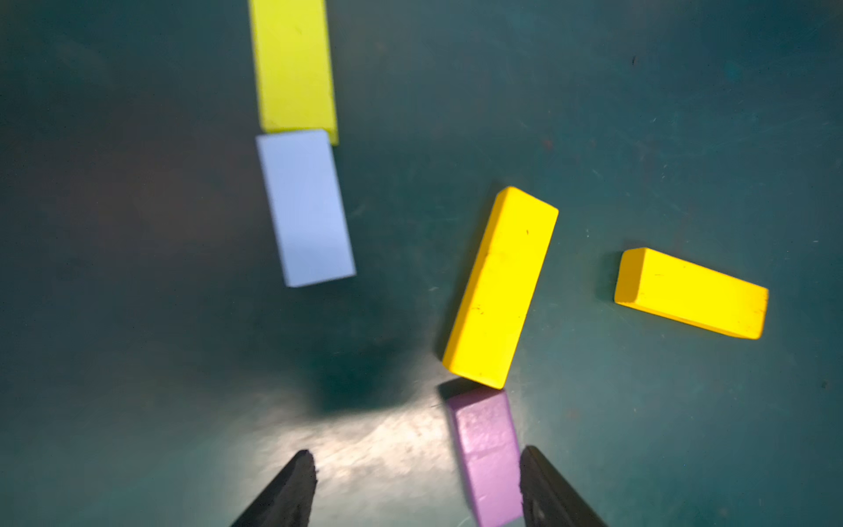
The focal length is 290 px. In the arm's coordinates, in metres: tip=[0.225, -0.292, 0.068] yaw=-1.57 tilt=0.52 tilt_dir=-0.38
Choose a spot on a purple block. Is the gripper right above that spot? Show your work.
Purple block: pixel (487, 440)
Spot straight below the gripper: (394, 388)
Gap right in the image ≈ 0.043 m
Gap up in the image ≈ -0.022 m
Image right, in the arm's axes = (cos(yaw), sin(yaw)) = (cos(-1.57), sin(-1.57)) = (0.001, -1.000)
Image up, in the arm's axes = (-sin(yaw), cos(yaw)) = (1.000, 0.001)
Move = gap right · image right + gap up · image up = 0.043 · (0.001, -1.000) + (-0.022) · (1.000, 0.001) = (-0.022, -0.043) m
Goal = tip + move = (0.225, -0.292) + (-0.022, -0.043) = (0.203, -0.335) m
Length of the move = √((-0.022)² + (-0.043)²) = 0.048 m
Lined up (within 0.02 m)? 0.048 ≥ 0.02, so no
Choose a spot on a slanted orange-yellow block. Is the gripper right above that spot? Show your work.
Slanted orange-yellow block: pixel (665, 286)
Spot straight below the gripper: (394, 388)
Gap right in the image ≈ 0.145 m
Gap up in the image ≈ 0.047 m
Image right, in the arm's axes = (cos(yaw), sin(yaw)) = (cos(-1.57), sin(-1.57)) = (0.001, -1.000)
Image up, in the arm's axes = (-sin(yaw), cos(yaw)) = (1.000, 0.001)
Move = gap right · image right + gap up · image up = 0.145 · (0.001, -1.000) + 0.047 · (1.000, 0.001) = (0.047, -0.145) m
Goal = tip + move = (0.225, -0.292) + (0.047, -0.145) = (0.272, -0.437) m
Length of the move = √(0.047² + (-0.145)²) = 0.152 m
Lined up (within 0.02 m)? 0.152 ≥ 0.02, so no
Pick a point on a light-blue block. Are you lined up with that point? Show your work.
Light-blue block: pixel (297, 154)
Spot straight below the gripper: (394, 388)
Gap right in the image ≈ -0.044 m
Gap up in the image ≈ 0.101 m
Image right, in the arm's axes = (cos(yaw), sin(yaw)) = (cos(-1.57), sin(-1.57)) = (0.001, -1.000)
Image up, in the arm's axes = (-sin(yaw), cos(yaw)) = (1.000, 0.001)
Move = gap right · image right + gap up · image up = -0.044 · (0.001, -1.000) + 0.101 · (1.000, 0.001) = (0.101, 0.044) m
Goal = tip + move = (0.225, -0.292) + (0.101, 0.044) = (0.326, -0.248) m
Length of the move = √(0.101² + 0.044²) = 0.110 m
Lined up (within 0.02 m)? 0.110 ≥ 0.02, so no
